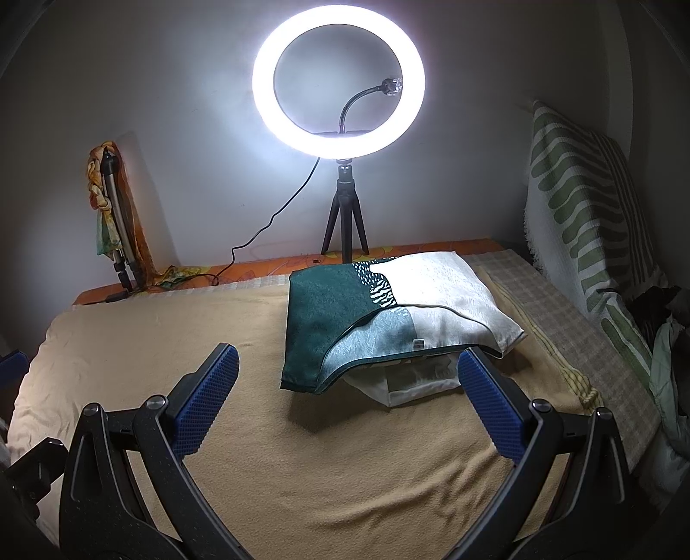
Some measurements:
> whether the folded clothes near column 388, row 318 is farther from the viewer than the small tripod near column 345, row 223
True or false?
False
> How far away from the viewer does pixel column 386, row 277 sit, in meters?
0.374
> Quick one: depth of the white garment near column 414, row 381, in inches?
11.3
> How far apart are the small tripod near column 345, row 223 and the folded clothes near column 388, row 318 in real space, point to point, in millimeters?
229
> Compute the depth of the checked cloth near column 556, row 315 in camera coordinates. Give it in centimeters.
38.5
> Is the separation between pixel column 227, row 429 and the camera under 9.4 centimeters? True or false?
False
